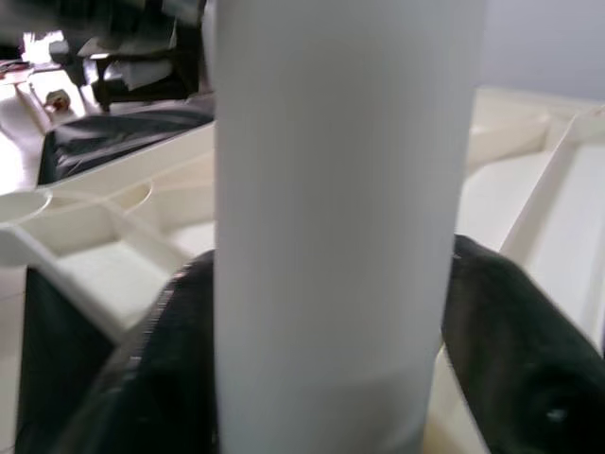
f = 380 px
Range to pixel (478, 301)? No need to be exact. Don't use digits.
=> Seven centimetres
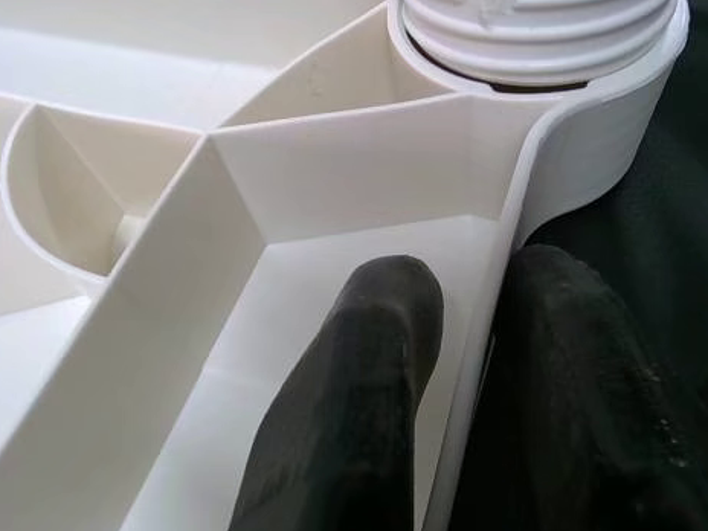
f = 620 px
Range to the socket at (556, 121)? No need to be exact. Don't use digits.
=> Eleven centimetres
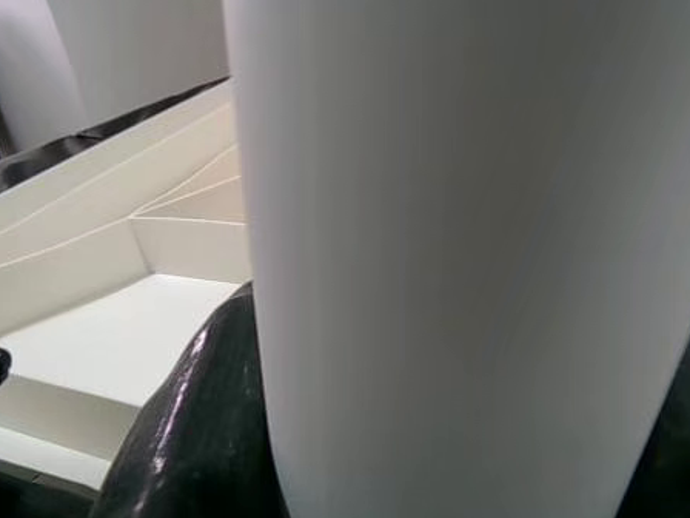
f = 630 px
Range to pixel (39, 210)? No need to be exact. Don't use digits.
=> Forty centimetres
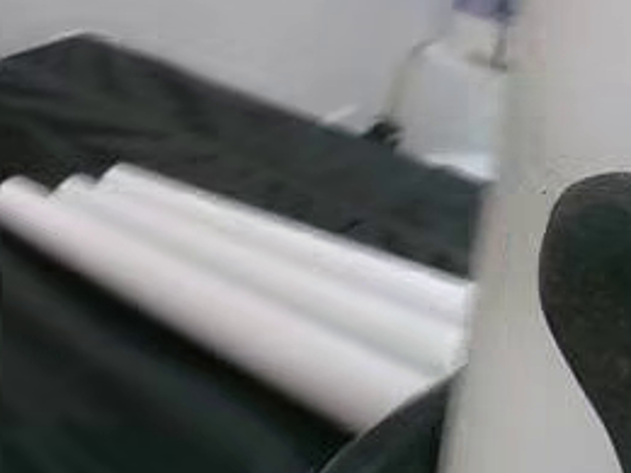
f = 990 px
Range to pixel (627, 81)? No need to be exact. Don't use digits.
=> Sixteen centimetres
